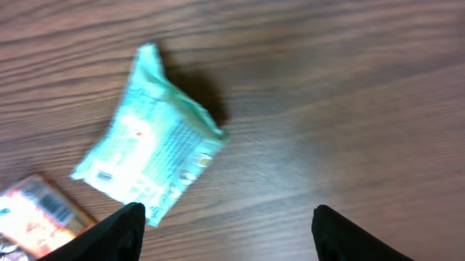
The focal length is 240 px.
<question>Q: how far are the fingertips from the pale green packet? Use a full sentence.</question>
<answer>The gap between the jaw tips and the pale green packet is about 8.1 cm.</answer>
